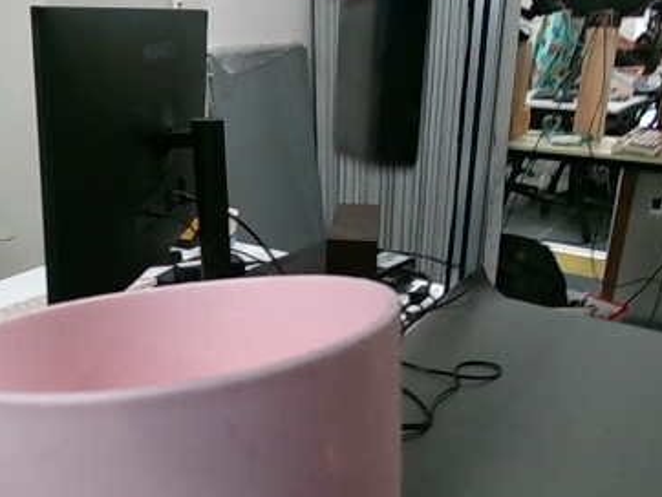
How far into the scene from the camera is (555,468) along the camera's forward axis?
75.5 centimetres

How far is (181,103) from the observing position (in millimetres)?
965

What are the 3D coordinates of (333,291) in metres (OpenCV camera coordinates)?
(0.000, 0.008, 0.134)

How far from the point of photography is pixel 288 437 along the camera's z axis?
0.09m

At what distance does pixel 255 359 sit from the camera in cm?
14.6

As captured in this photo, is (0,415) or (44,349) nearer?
(0,415)

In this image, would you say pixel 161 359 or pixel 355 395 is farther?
pixel 161 359

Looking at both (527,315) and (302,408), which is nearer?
(302,408)

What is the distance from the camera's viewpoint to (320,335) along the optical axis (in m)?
0.14

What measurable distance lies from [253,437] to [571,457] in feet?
2.52

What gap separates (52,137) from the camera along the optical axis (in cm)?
63.7

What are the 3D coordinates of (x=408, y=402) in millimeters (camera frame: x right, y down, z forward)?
(92, 188, 867)

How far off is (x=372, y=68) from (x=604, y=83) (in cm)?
263.7

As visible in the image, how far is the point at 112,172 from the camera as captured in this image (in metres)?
0.76

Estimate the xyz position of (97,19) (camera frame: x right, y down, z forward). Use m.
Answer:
(-0.236, -0.231, 0.701)

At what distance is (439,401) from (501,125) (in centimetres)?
53.9

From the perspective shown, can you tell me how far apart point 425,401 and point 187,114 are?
50.6 centimetres

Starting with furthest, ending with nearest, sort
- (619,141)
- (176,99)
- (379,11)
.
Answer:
1. (619,141)
2. (176,99)
3. (379,11)

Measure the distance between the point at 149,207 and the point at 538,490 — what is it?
1.802ft

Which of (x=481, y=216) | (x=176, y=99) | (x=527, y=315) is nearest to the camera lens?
(x=176, y=99)

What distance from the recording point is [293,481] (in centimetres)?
8.7

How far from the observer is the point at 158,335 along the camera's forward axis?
0.479 ft

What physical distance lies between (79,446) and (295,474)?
26 millimetres
